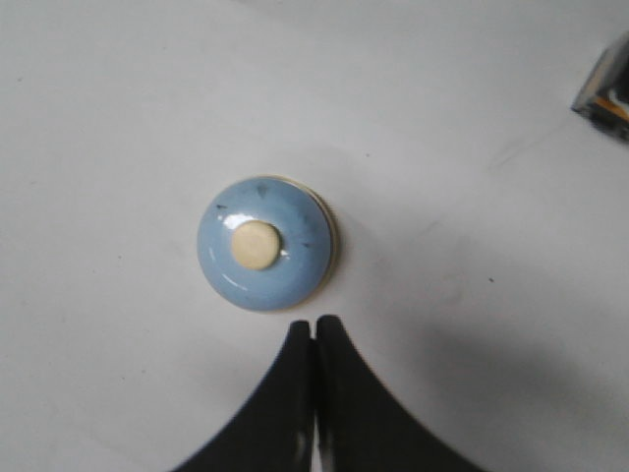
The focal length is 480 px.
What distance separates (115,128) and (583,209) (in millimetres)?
228

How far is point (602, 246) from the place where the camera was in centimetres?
22.6

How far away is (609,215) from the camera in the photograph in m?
0.23

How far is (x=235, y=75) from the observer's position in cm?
23.9

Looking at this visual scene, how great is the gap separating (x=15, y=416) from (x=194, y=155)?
0.510 feet

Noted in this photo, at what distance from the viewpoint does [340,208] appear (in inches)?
9.20

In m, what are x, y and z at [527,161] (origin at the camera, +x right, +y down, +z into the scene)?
(0.102, -0.030, 0.229)

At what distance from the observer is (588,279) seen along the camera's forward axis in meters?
0.23

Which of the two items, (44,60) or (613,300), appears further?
(44,60)

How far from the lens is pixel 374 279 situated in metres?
0.23

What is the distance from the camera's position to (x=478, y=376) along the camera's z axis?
228mm

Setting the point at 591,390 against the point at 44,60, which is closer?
the point at 591,390

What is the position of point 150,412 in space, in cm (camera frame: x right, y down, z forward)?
(-7.8, 9.1, 23.6)

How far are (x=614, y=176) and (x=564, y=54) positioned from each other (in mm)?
61

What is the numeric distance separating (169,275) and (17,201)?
0.283 ft

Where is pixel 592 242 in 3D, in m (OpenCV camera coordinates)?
(0.130, 0.008, 0.226)

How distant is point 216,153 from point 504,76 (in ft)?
0.47

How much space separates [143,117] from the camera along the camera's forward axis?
0.792ft

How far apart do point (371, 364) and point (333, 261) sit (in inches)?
2.08

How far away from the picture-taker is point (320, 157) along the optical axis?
0.23 m
